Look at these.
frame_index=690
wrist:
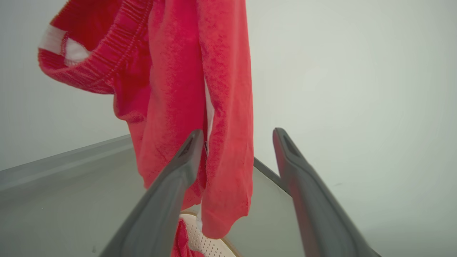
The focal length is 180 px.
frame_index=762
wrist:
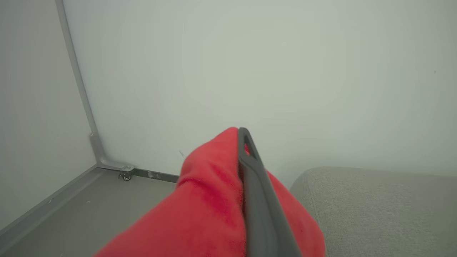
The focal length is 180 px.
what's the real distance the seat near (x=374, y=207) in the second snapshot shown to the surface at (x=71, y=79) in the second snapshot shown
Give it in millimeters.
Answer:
1187 millimeters
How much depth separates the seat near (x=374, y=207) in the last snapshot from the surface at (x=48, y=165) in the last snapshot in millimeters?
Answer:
379 millimeters
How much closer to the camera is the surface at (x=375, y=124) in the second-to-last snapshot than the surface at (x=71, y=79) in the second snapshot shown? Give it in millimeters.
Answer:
265 millimeters
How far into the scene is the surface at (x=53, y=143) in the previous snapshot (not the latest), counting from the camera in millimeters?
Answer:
583 millimeters
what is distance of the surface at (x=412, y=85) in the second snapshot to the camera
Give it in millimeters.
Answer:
502 millimeters
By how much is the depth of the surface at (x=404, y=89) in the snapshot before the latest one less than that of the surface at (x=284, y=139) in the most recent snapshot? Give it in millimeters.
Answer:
230 millimeters
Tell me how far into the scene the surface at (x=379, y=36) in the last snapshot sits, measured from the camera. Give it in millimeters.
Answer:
475 millimeters
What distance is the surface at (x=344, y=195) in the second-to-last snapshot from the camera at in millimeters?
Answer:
641 millimeters
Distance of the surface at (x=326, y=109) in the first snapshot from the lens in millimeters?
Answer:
617 millimeters
